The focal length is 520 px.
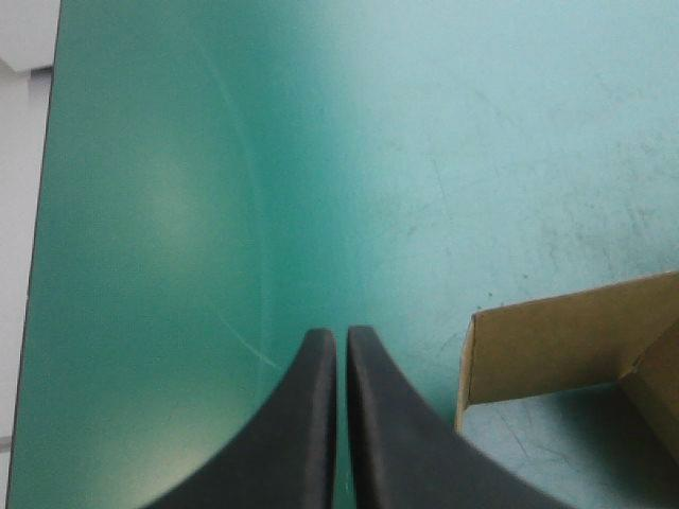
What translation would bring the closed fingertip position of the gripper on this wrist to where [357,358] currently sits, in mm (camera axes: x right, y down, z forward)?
(3, -7, -21)

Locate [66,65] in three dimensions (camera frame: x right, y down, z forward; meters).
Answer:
(-0.269, -0.164, 0.530)

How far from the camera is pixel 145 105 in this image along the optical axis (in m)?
0.499

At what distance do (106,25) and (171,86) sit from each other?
0.114 metres

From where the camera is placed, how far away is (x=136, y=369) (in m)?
0.404

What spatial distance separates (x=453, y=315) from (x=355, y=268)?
0.082 meters

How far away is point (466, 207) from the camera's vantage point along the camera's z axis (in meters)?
0.422

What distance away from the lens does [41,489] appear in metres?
0.380

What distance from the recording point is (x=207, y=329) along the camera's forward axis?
40.9 cm

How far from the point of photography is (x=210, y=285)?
422 mm

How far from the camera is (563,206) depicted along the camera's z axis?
0.412 m

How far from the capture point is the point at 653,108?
43.5 cm

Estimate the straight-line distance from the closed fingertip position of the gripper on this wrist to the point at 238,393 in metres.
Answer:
0.292

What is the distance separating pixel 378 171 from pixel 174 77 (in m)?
0.223

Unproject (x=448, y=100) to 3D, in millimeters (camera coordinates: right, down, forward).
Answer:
(99, -113, 462)

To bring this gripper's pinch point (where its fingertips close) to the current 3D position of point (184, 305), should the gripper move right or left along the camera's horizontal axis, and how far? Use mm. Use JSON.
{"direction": "left", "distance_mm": 122}

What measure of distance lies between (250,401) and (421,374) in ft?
0.412

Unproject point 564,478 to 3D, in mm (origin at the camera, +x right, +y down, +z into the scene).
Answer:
(149, 163, 345)

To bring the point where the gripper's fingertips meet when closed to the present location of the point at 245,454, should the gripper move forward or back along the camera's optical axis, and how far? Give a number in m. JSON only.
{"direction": "back", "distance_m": 0.050}

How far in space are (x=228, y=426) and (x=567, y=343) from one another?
9.31 inches

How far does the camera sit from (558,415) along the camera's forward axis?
0.359 meters

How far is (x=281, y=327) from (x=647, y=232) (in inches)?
11.20
